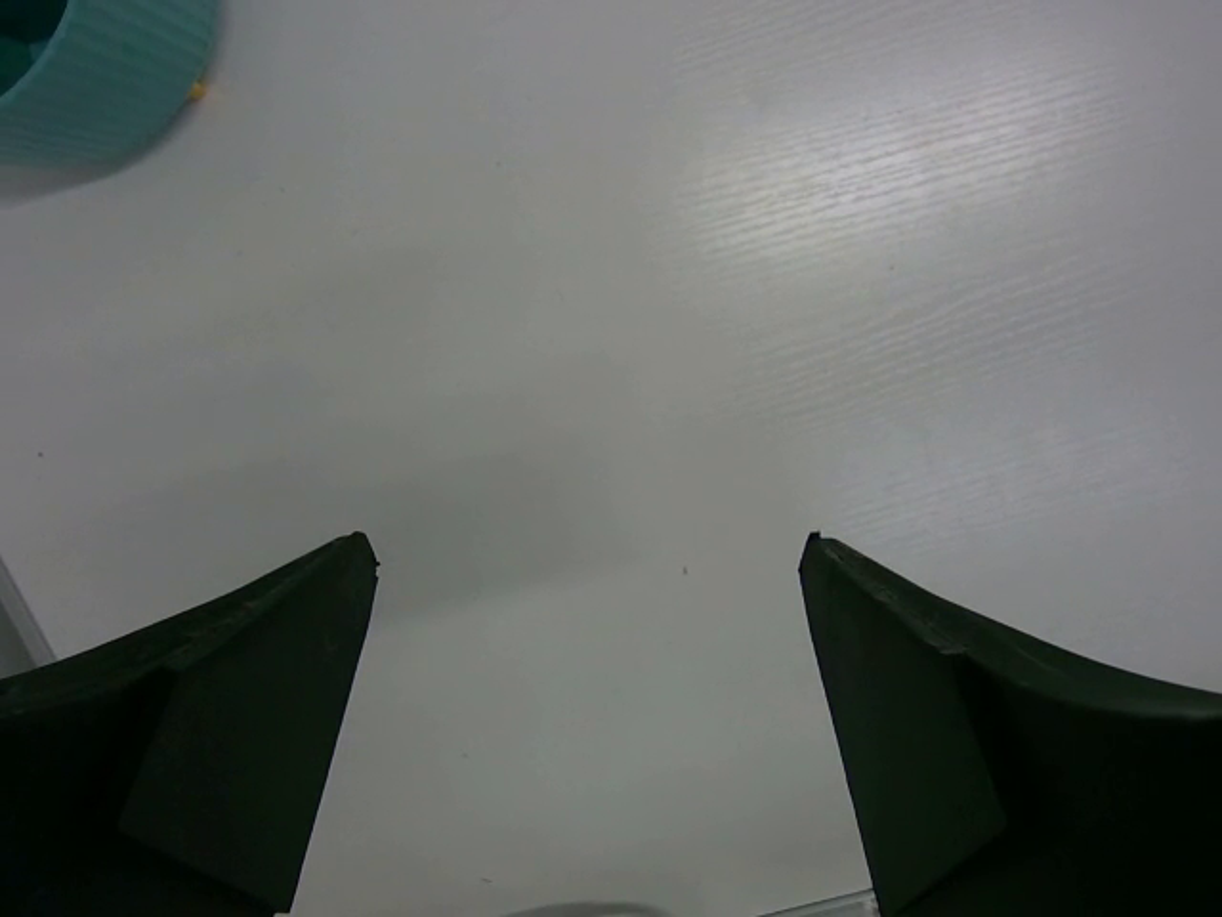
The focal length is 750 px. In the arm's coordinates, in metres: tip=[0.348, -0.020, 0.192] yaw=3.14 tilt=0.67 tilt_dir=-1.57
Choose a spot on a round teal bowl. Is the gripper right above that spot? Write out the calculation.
Round teal bowl: at (117, 71)
Going straight down, the gripper lands at: (602, 417)
Gap right in the image: about -0.149 m
Gap up in the image: about 0.122 m
Image right, in the arm's axes = (cos(yaw), sin(yaw)) = (cos(3.14), sin(3.14)) = (-1.000, 0.002)
Image up, in the arm's axes = (-sin(yaw), cos(yaw)) = (-0.002, -1.000)
Move = gap right * image right + gap up * image up = -0.149 * (-1.000, 0.002) + 0.122 * (-0.002, -1.000) = (0.149, -0.122) m
New position = tip + move = (0.348, -0.020) + (0.149, -0.122) = (0.497, -0.142) m
Distance to move = sqrt(0.149^2 + (-0.122)^2) = 0.193 m
Lined up (within 0.02 m)? 0.193 >= 0.02, so no
